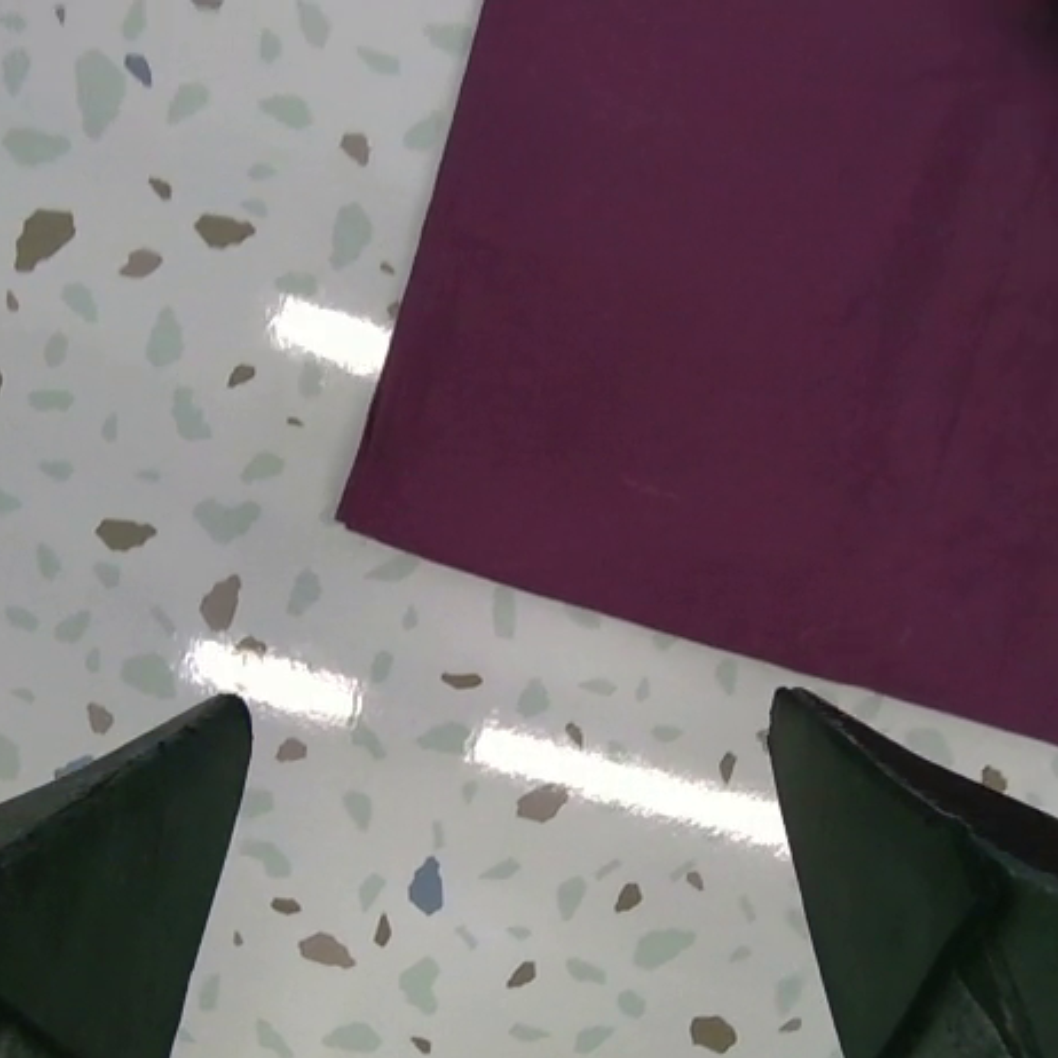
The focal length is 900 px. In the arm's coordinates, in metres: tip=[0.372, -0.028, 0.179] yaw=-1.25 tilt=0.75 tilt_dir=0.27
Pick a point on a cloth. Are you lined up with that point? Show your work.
Cloth: pixel (837, 333)
Where the gripper would land, going straight down: (506, 585)
Gap right in the picture: about 0.114 m
Gap up in the picture: about 0.087 m
Picture right, in the arm's axes = (cos(yaw), sin(yaw)) = (cos(-1.25), sin(-1.25)) = (0.315, -0.949)
Picture up, in the arm's axes = (-sin(yaw), cos(yaw)) = (0.949, 0.315)
Move = gap right * picture right + gap up * picture up = 0.114 * (0.315, -0.949) + 0.087 * (0.949, 0.315) = (0.118, -0.081) m
Target = tip + move = (0.372, -0.028) + (0.118, -0.081) = (0.490, -0.109) m
Length of the move = sqrt(0.118^2 + (-0.081)^2) = 0.143 m
Lined up (within 0.02 m)? 0.143 >= 0.02, so no
